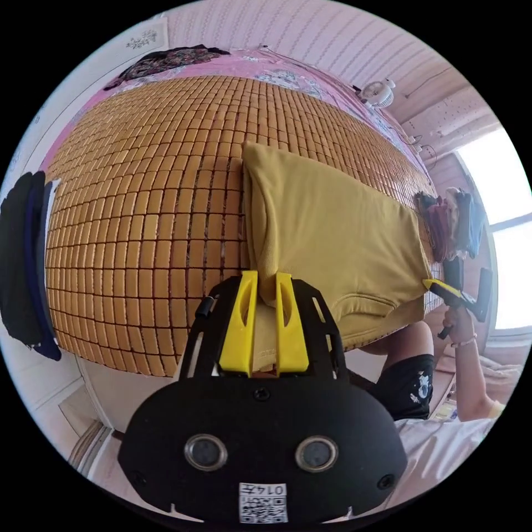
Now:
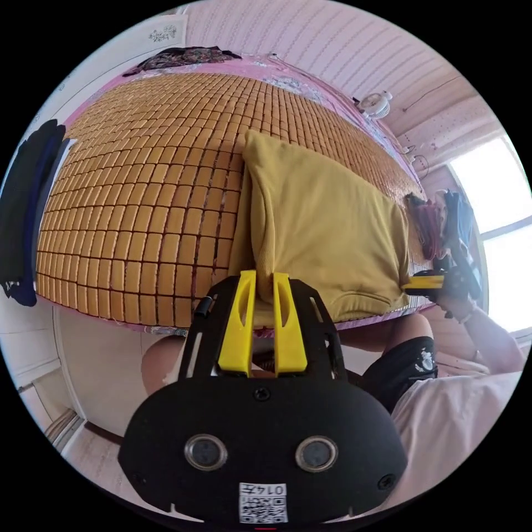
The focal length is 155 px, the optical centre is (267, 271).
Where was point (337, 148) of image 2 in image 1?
[343, 154]
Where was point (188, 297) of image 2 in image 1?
hidden
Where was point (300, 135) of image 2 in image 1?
[301, 145]
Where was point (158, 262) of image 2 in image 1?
[170, 326]
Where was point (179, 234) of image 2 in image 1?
[184, 298]
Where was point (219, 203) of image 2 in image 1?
[219, 258]
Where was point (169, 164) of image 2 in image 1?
[158, 214]
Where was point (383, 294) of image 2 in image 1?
moved
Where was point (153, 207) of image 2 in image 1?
[152, 269]
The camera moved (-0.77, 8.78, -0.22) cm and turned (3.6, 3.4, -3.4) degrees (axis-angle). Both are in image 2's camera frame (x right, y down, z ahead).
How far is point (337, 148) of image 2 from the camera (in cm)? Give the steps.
Same point in image 1: (343, 154)
Lens distortion: too large to triangulate
Estimated depth ≈ 35.9 cm
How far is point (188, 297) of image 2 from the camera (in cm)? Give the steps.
Same point in image 1: hidden, so can't triangulate
Estimated depth ≈ 17.5 cm
